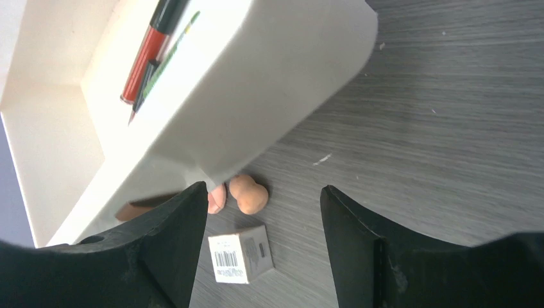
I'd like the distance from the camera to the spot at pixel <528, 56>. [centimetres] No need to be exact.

About 19 cm.

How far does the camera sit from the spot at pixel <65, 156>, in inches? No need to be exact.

About 10 in.

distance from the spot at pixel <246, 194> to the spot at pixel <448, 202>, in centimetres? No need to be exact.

About 20 cm.

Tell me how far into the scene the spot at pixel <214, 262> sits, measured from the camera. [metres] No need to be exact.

About 0.34 m.

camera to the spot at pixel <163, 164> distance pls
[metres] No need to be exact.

About 0.12 m.

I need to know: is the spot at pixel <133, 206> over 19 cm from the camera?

Nope.

